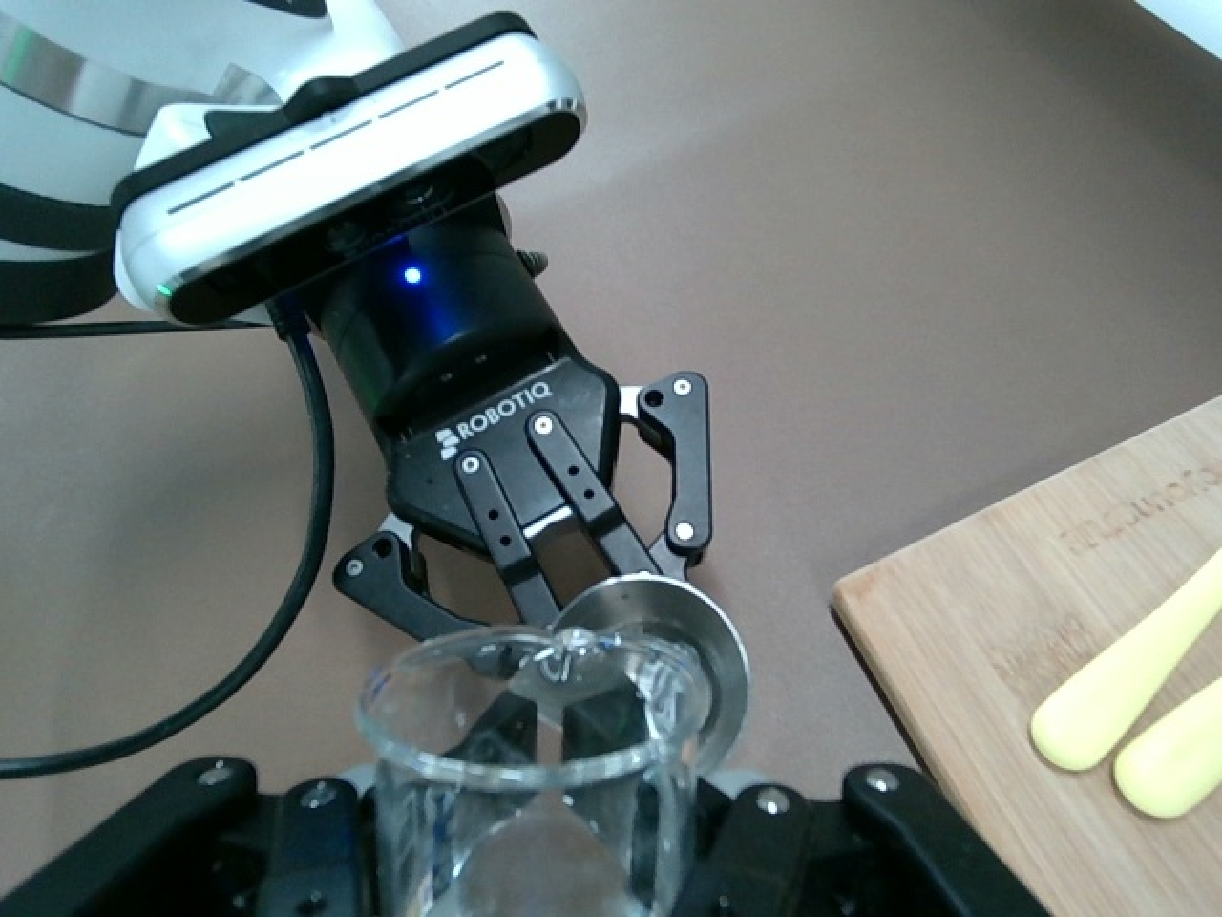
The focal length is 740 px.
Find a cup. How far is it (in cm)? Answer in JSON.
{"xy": [524, 717], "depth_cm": 14.5}
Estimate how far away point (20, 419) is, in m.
0.458
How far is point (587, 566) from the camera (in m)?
0.230
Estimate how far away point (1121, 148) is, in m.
0.377
